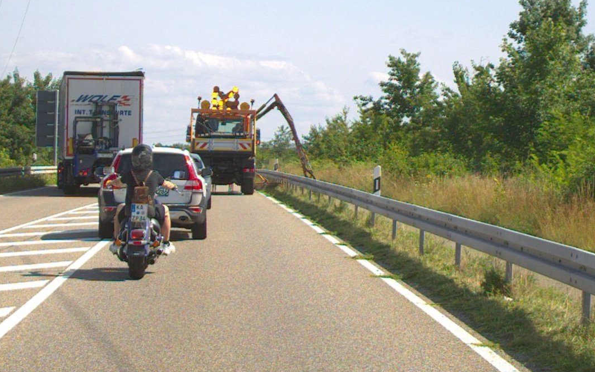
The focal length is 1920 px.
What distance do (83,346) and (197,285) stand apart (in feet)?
21.2

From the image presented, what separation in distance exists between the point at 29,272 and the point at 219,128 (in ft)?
151

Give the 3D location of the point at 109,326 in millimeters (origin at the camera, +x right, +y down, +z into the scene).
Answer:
(-1613, 1195, 16482)

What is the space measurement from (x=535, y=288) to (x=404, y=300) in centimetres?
139

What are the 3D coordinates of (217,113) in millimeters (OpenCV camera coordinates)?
(-2879, -2590, 69099)

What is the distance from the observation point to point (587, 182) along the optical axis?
124 ft

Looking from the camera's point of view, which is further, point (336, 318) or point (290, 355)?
point (336, 318)

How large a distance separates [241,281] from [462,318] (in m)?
4.70

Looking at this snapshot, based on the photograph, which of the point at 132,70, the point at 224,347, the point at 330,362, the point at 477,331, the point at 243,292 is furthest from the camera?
the point at 132,70

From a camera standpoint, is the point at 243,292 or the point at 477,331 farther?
the point at 243,292

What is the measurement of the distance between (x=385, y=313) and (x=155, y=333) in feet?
9.52

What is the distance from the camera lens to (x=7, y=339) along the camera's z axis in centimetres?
1515

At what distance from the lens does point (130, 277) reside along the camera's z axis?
884 inches

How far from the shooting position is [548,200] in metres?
37.6

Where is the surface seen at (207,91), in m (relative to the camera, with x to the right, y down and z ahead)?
(-2.93, -3.04, 62.38)

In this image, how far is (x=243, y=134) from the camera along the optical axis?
217 ft

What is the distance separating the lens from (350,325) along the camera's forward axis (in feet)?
54.8

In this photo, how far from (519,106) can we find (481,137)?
13119 millimetres

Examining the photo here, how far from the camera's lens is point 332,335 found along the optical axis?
1583 centimetres

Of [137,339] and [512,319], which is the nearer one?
[137,339]

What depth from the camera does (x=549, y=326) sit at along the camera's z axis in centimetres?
1589

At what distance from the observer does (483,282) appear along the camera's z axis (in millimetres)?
20576

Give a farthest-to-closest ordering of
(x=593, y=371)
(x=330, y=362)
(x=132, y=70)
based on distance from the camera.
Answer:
1. (x=132, y=70)
2. (x=330, y=362)
3. (x=593, y=371)
